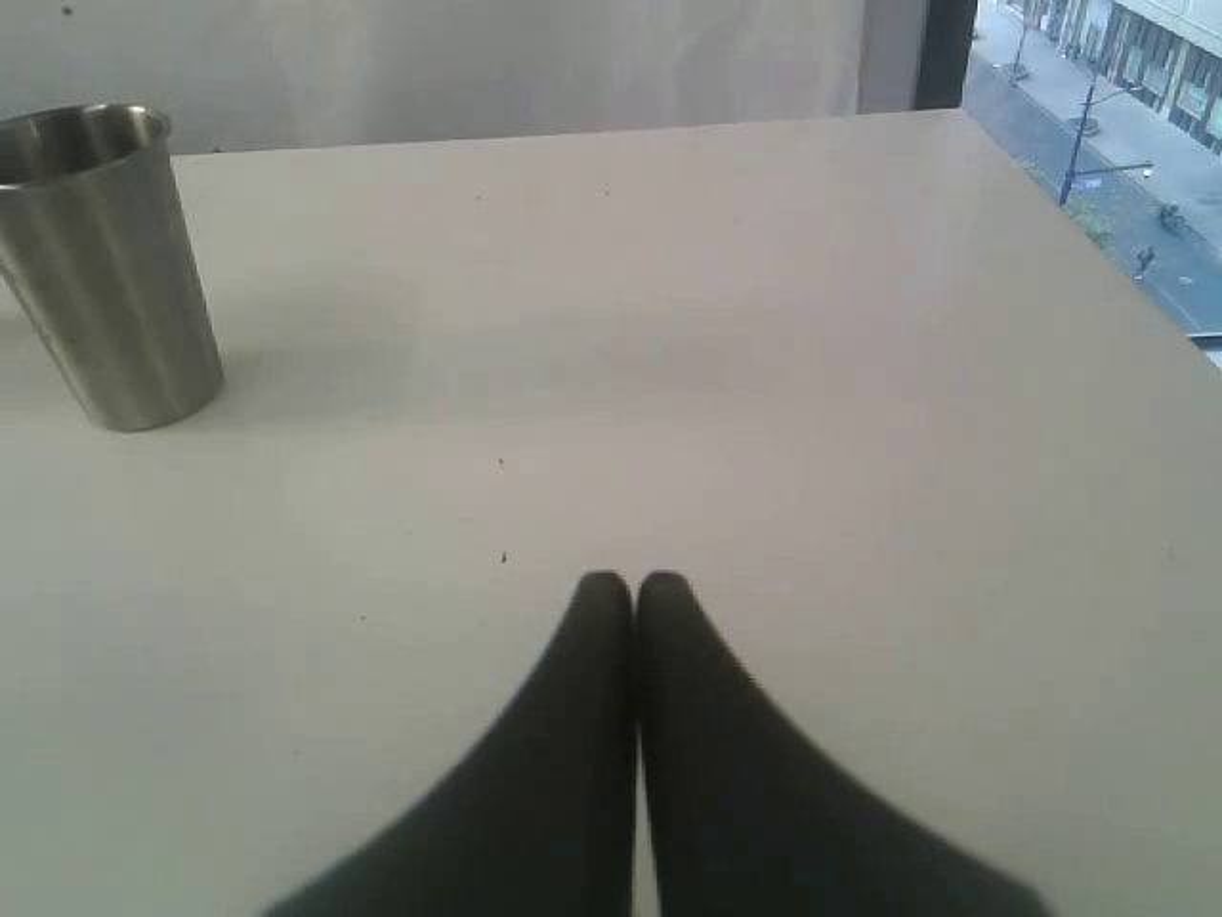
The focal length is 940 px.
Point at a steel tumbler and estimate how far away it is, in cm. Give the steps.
Pixel: (105, 264)
Opposite edges: (64, 108), (135, 431)
Apparent size = √((135 − 64)² + (431 − 108)²) = 331 px
Real size ≈ 14.6 cm
Depth = focal length × real size / apparent size = 940 × 14.6 / 331 = 41.5 cm
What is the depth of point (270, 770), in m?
0.289
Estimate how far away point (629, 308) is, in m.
0.515
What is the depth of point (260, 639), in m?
0.332
